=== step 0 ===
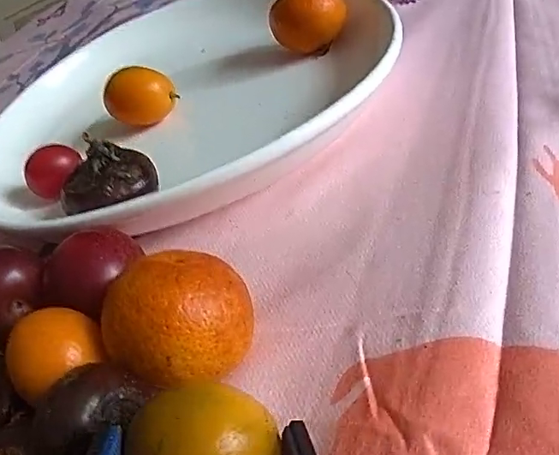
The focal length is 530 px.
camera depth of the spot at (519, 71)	24.7 centimeters
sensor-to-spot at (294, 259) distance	19.4 centimeters
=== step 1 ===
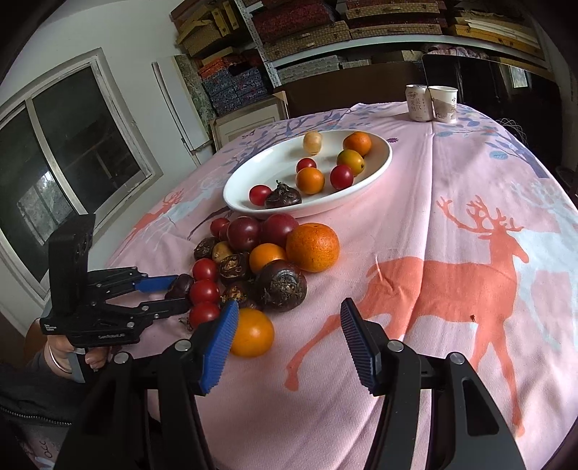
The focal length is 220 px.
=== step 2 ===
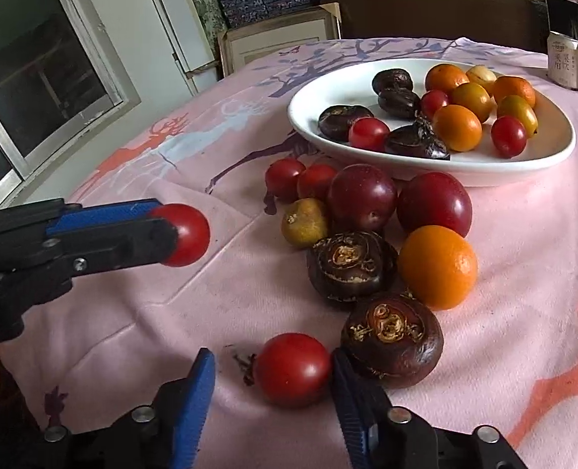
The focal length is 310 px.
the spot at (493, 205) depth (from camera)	16.9 centimeters
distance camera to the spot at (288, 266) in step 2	17.3 centimeters
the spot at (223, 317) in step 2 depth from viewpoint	15.7 centimeters
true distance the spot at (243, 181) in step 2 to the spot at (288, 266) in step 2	11.4 centimeters
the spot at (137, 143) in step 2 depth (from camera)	42.6 centimeters
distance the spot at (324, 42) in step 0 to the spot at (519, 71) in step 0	10.9 centimeters
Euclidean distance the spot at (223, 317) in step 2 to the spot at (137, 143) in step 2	38.2 centimeters
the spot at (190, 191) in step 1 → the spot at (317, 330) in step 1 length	46.9 centimeters
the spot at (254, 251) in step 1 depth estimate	19.5 centimeters
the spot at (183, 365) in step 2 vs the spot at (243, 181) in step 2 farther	the spot at (243, 181) in step 2
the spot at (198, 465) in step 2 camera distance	9.4 centimeters
